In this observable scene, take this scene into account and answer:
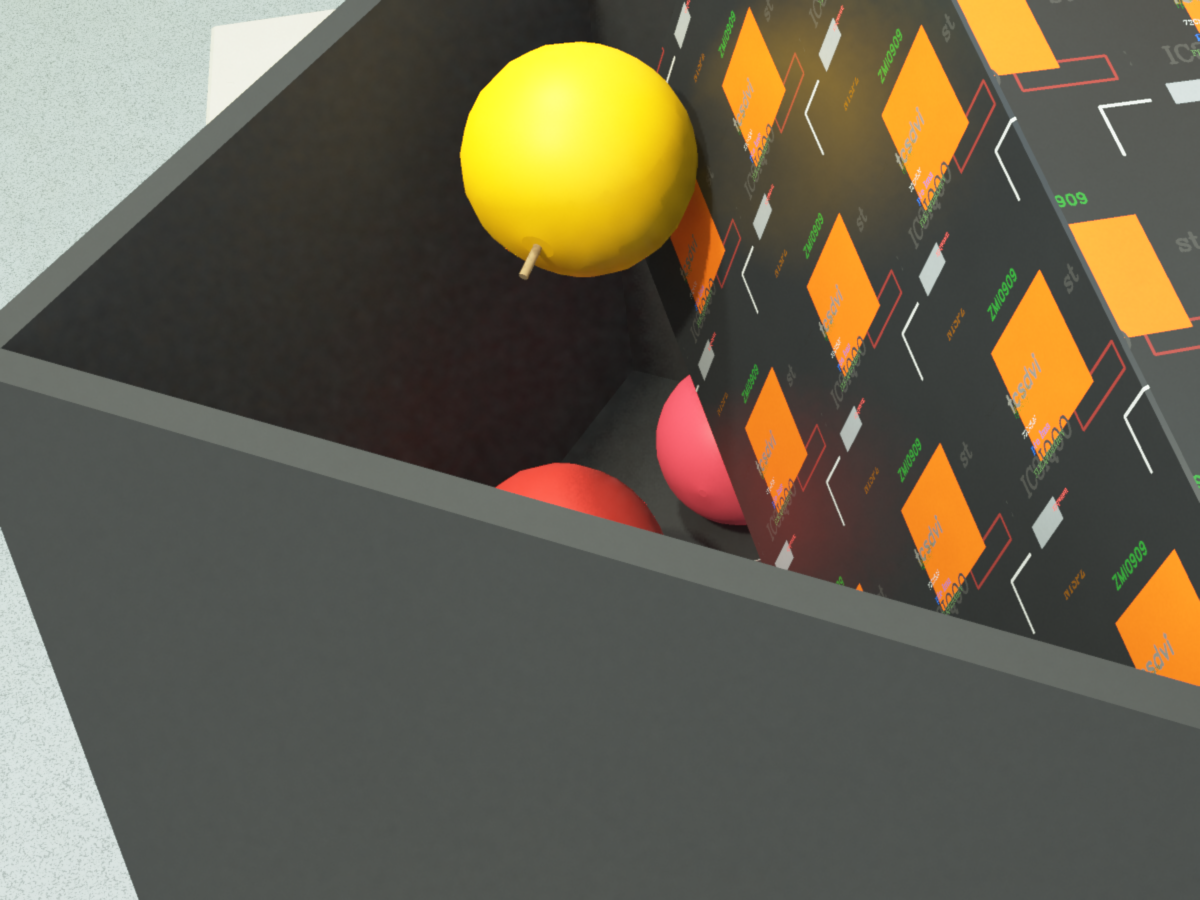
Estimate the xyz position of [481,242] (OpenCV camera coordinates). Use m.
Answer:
(-0.038, -0.066, 0.736)

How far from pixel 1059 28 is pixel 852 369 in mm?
111

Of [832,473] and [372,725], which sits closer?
[372,725]

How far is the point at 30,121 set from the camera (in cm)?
267.1

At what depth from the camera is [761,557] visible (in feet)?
2.128

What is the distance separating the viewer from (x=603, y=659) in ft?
1.602

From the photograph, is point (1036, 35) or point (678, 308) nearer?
point (1036, 35)

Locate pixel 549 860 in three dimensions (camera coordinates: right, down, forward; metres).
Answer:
(-0.012, 0.098, 0.548)

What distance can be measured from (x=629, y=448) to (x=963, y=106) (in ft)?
1.141

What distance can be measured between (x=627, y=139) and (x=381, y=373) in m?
0.131

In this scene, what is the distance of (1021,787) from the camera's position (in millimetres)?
449

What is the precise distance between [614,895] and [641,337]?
0.338 meters

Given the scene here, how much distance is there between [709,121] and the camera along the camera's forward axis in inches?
24.89

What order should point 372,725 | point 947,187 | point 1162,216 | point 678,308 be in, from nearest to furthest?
point 1162,216
point 947,187
point 372,725
point 678,308

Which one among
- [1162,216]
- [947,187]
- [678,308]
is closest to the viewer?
[1162,216]

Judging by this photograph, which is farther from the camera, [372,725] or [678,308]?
[678,308]

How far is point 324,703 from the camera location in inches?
21.76

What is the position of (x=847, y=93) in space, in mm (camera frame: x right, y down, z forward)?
(59, -85, 547)

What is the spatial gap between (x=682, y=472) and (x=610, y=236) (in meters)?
0.160

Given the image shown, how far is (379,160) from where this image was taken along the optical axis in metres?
0.671

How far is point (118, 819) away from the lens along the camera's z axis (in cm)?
64.3

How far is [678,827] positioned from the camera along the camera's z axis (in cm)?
51.4

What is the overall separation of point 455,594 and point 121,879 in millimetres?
1362
